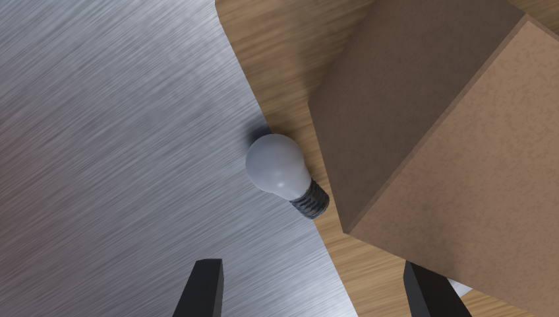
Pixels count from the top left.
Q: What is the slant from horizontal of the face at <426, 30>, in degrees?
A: 90°
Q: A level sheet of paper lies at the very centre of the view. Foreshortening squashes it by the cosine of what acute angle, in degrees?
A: 33°
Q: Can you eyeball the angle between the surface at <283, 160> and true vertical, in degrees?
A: 50°
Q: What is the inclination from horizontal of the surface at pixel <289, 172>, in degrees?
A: 28°
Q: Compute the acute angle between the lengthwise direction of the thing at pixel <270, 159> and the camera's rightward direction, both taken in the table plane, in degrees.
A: 52°
